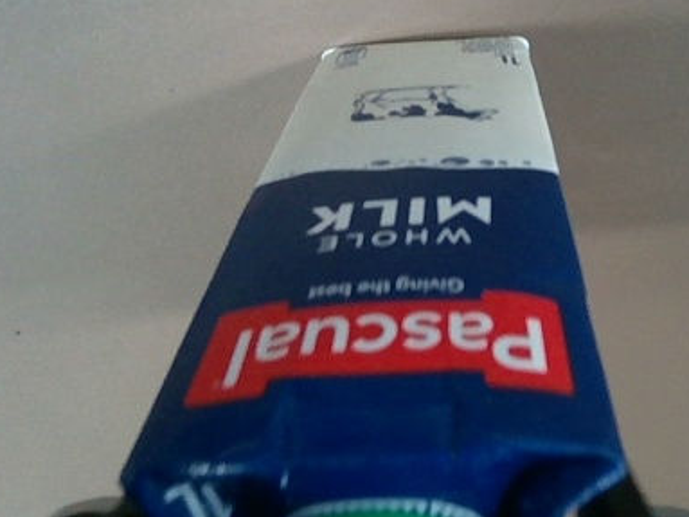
Input: What's the distance to the milk at (403, 312) from the camera position? In m, please.
Output: About 0.114 metres from the camera.
Input: Estimate how far the milk at (403, 312) lies from point (272, 128) in the physical scene. In m, please.
Output: Roughly 0.168 metres.
Input: is point (470, 166) closer than 0.3 metres to the camera
Yes or no?
Output: Yes.
